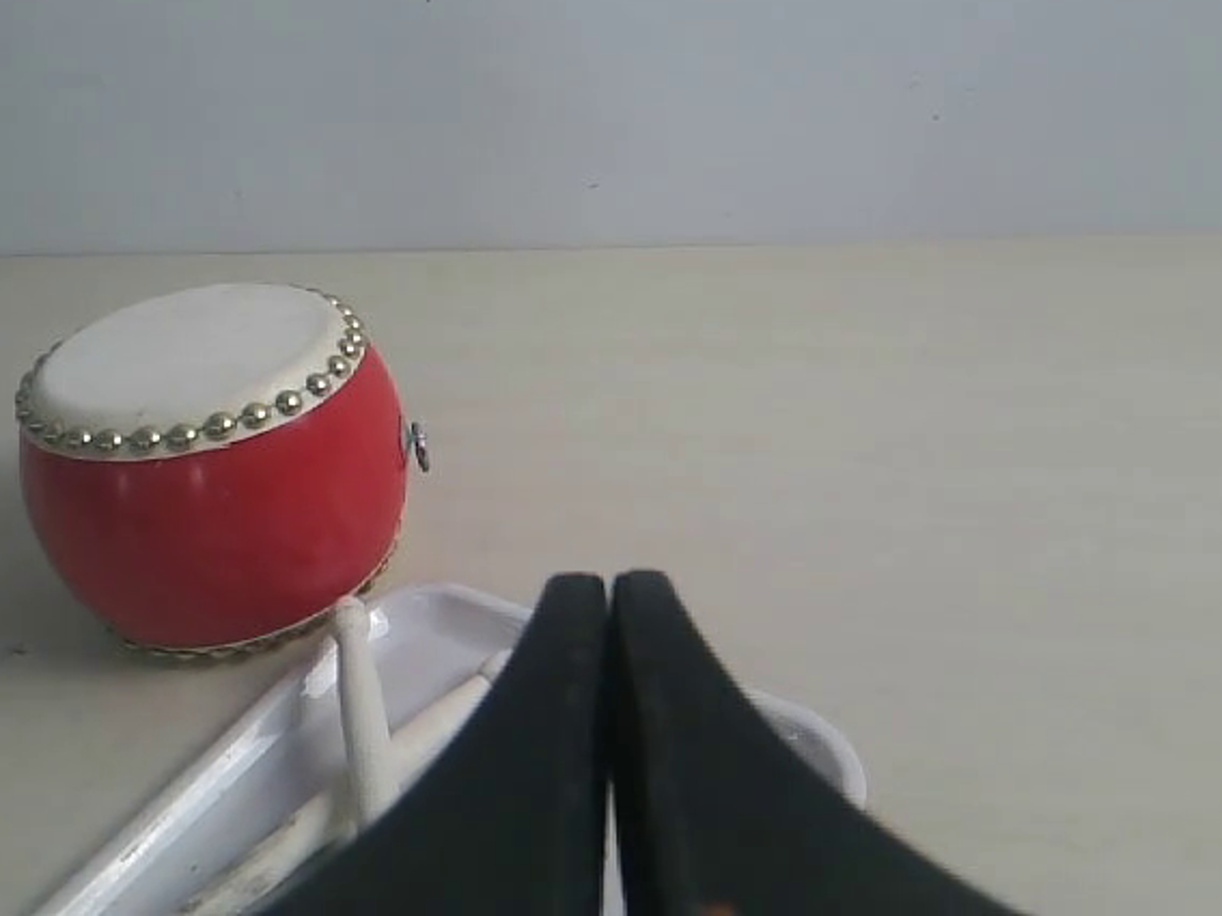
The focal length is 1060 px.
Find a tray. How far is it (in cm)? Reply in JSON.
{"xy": [171, 828], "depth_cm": 32.6}
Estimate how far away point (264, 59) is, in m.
0.68
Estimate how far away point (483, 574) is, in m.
0.43
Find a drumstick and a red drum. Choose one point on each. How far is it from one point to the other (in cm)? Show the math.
Drumstick: pixel (358, 712), depth ~ 33.6 cm
Red drum: pixel (210, 464), depth ~ 35.4 cm
Gap in the image plane ~ 9.3 cm
Depth gap = 35.4 - 33.6 = 1.8 cm
Total distance = sqrt(gap in the image plane**2 + depth gap**2) = sqrt(9.3**2 + 1.8**2) = 9.5 cm
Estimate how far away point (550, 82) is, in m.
0.66
